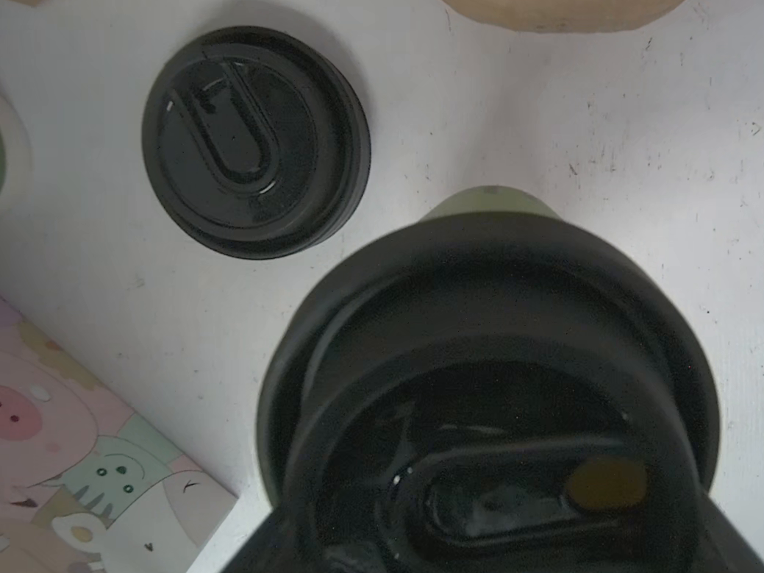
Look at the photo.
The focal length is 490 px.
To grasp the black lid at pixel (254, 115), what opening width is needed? approx. 8.8 centimeters
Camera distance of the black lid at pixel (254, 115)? approx. 19.0 centimeters
